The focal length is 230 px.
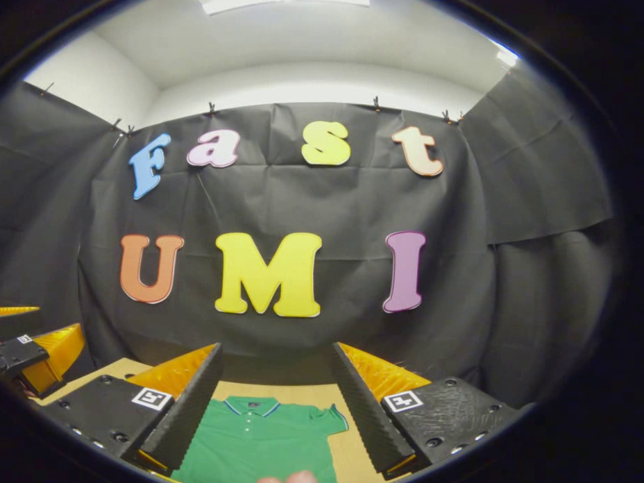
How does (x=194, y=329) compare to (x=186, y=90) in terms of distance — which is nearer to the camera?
(x=194, y=329)

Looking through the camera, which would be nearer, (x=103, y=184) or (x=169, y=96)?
(x=103, y=184)

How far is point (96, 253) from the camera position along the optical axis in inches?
17.82

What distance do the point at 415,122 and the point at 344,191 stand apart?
41.0 centimetres

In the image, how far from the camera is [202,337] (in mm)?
498

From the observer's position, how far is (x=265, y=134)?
1.877ft

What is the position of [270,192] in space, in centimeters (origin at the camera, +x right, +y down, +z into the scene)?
(-13.0, -14.5, 55.3)

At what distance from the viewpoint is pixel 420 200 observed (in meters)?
0.578

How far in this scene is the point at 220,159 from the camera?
21.92 inches

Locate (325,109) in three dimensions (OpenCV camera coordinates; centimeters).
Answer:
(3.5, -48.0, 60.0)

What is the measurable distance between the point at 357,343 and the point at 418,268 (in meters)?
0.281

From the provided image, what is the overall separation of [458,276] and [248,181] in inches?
26.29

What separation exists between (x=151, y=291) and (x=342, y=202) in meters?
0.619

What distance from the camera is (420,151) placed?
59.0cm

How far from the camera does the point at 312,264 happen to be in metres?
0.544

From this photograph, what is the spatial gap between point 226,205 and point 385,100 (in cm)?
82.6

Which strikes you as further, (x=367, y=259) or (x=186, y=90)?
(x=186, y=90)

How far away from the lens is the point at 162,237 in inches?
20.65

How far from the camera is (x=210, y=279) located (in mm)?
523

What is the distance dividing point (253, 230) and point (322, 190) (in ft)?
0.696

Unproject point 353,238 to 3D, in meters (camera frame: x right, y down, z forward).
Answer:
(0.080, -0.009, 0.555)
